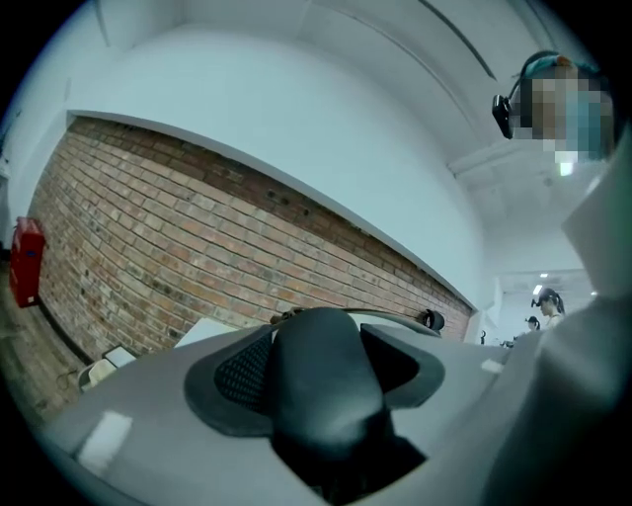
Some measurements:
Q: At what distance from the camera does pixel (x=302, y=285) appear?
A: around 0.692 m
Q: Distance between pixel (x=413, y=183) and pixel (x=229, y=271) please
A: around 1.245 m
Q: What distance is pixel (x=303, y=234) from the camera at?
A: around 0.712 m
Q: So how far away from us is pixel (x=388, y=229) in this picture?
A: around 0.743 m
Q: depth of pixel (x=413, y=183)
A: around 0.895 m
